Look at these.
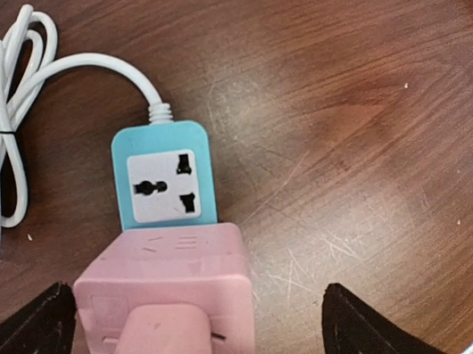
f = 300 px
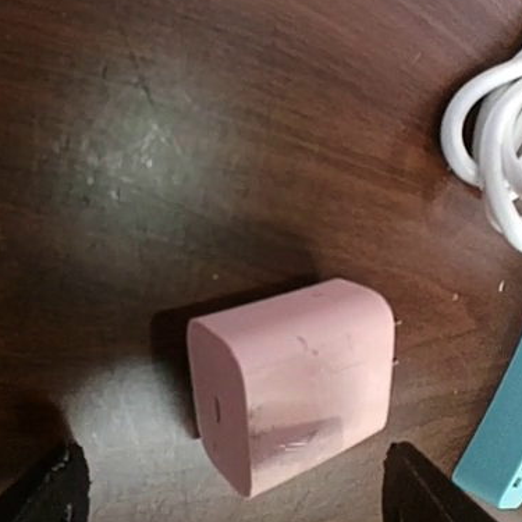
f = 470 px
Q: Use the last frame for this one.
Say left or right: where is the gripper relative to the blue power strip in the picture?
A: left
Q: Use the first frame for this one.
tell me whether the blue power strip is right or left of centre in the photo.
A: left
